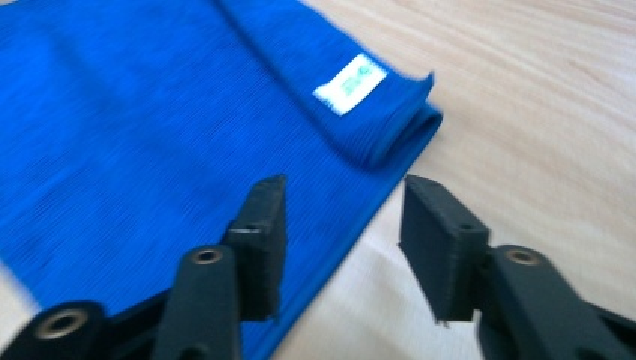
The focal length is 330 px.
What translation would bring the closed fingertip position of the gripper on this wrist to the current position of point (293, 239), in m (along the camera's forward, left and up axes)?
(0.038, 0.020, -0.021)

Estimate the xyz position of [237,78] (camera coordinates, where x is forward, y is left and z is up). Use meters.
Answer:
(0.196, 0.048, 0.061)

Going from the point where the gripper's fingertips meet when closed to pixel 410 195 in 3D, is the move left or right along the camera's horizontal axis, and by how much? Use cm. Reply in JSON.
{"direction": "right", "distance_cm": 1.8}

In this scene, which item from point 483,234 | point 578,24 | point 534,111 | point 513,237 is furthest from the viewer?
point 578,24

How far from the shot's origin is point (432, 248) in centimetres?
8.0

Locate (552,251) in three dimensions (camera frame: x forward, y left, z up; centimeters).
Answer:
(13.9, -10.1, -3.1)

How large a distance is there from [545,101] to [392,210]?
4.22 inches

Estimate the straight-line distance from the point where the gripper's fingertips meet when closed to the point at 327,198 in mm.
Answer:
46

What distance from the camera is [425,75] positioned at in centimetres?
18.9

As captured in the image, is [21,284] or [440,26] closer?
[21,284]

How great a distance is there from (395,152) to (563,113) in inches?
3.64

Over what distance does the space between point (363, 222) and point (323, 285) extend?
0.034 meters

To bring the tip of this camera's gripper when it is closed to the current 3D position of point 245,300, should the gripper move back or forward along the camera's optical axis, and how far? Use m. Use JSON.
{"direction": "back", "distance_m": 0.039}

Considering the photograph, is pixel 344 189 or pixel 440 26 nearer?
pixel 344 189

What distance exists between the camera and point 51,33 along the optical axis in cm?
23.0

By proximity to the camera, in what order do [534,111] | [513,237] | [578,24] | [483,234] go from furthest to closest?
[578,24] > [534,111] > [513,237] > [483,234]

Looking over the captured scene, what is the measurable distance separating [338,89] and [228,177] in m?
0.077

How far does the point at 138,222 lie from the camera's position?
0.159 metres

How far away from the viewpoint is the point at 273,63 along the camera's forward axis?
0.196 meters

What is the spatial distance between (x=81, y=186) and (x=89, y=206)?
1.4 centimetres

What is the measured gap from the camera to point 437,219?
0.253 ft

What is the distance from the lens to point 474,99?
0.179m

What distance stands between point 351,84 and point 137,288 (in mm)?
148

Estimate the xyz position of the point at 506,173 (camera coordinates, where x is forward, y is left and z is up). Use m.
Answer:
(0.157, -0.091, 0.003)

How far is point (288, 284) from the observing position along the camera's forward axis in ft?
0.465

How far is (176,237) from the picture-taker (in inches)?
6.08

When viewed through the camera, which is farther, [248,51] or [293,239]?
[248,51]
